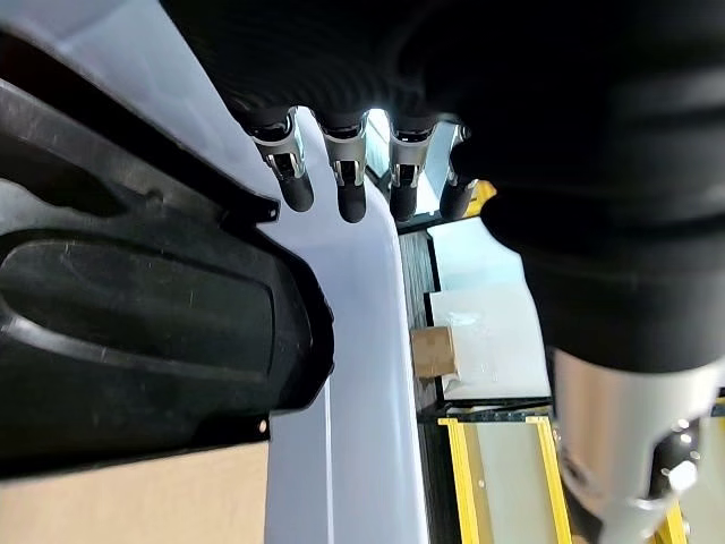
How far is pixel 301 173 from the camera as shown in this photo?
14.7cm

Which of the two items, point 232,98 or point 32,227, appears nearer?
point 232,98

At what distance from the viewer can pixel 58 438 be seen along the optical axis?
0.457 ft

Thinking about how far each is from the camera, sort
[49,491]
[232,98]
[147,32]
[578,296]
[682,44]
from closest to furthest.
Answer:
1. [682,44]
2. [578,296]
3. [232,98]
4. [49,491]
5. [147,32]

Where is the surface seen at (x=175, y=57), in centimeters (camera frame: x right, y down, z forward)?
(-10.3, -12.4, 18.7)

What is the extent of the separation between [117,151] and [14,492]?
6.25 inches

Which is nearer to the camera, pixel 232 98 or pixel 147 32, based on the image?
pixel 232 98

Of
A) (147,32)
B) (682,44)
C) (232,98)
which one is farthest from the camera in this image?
(147,32)

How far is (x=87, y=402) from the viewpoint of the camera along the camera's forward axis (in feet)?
0.49

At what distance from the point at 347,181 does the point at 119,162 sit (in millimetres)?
127

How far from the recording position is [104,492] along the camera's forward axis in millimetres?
133

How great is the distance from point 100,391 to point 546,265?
7.22 inches

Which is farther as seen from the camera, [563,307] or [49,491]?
[49,491]

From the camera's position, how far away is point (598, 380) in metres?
0.07

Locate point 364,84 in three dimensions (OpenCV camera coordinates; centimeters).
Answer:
(-0.1, -4.2, 7.1)

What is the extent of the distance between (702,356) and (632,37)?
0.05m

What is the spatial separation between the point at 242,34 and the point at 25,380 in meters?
0.15

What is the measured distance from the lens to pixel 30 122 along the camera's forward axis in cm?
15.3

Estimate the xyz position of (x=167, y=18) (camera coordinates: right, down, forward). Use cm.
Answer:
(-10.2, -13.7, 17.7)

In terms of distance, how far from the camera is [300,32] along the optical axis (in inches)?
2.46

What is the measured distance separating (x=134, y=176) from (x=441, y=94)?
195mm

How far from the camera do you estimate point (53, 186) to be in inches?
6.24

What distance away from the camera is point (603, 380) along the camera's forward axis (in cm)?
6.6
